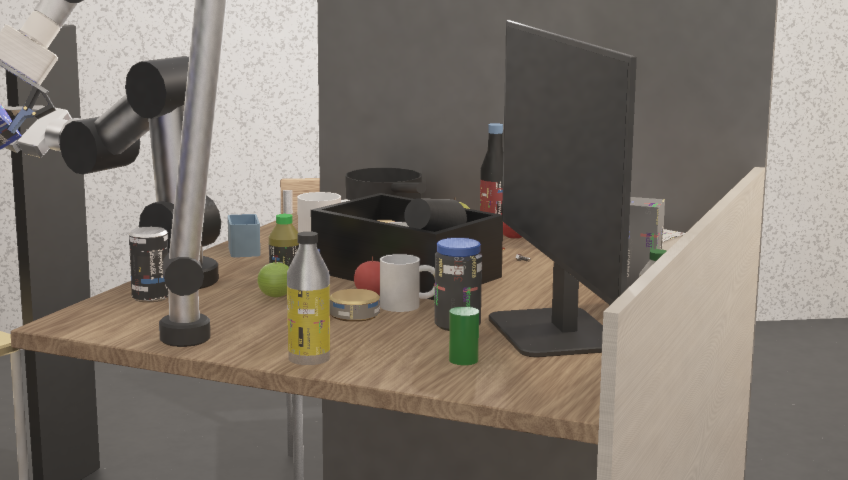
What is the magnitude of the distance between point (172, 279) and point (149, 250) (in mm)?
252

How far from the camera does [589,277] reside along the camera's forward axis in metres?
2.008

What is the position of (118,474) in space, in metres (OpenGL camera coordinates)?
(-0.892, -0.685, -3.945)

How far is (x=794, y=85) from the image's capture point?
522.7cm

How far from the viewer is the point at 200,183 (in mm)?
2082

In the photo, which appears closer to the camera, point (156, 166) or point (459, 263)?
point (459, 263)

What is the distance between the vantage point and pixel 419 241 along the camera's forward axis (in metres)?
2.375

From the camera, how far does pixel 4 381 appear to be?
185.11 inches

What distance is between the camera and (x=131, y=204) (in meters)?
4.969

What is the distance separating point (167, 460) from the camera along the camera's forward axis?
4.047 meters

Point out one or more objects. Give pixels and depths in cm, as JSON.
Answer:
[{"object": "monitor", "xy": [567, 179], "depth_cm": 208.2}, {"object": "bin", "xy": [244, 235], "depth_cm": 265.0}]

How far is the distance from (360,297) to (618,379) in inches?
23.78

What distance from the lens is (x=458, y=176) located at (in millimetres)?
3024

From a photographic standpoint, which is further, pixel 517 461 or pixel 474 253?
pixel 517 461

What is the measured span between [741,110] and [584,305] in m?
0.652

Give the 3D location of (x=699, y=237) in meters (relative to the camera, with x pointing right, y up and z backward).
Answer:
(0.449, 0.004, -2.201)

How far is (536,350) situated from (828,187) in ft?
11.757

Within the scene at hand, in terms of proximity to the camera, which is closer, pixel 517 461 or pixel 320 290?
pixel 320 290
